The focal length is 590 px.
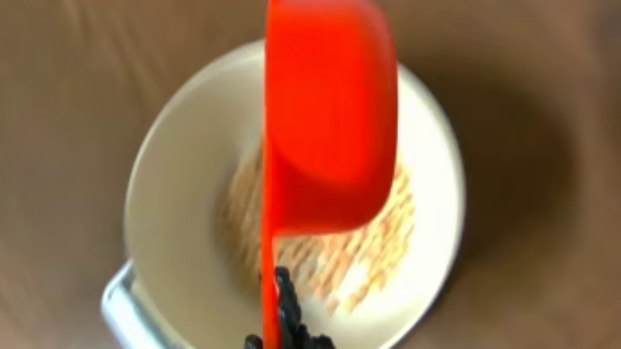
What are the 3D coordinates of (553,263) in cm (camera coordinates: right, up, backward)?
(13.6, -5.0, -33.8)

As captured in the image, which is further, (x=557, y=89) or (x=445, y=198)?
(x=557, y=89)

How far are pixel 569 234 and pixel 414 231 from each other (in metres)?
0.097

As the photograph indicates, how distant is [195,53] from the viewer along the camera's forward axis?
0.431 m

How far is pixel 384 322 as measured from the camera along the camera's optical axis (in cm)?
28.1

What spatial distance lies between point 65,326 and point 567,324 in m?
0.328

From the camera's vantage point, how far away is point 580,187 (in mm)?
344

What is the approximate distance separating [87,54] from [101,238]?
15.2 centimetres

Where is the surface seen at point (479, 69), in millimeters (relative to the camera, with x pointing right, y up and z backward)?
(105, 66, -375)

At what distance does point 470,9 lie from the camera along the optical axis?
1.265 feet

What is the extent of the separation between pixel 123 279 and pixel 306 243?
0.460 ft

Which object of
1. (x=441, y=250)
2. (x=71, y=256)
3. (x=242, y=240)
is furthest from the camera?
(x=71, y=256)

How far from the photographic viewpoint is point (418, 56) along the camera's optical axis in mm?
387

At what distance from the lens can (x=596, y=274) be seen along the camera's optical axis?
0.331 metres

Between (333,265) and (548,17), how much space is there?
0.204 metres

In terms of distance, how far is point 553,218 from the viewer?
344mm

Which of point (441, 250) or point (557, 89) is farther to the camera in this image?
point (557, 89)

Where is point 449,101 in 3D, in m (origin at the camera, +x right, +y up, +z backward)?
(0.086, 0.046, -0.375)

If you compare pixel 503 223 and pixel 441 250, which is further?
pixel 503 223

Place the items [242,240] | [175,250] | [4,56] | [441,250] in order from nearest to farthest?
[441,250] < [175,250] < [242,240] < [4,56]

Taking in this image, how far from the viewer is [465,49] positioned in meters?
0.380

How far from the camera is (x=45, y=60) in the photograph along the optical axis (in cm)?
46.9

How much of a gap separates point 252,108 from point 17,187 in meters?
0.234
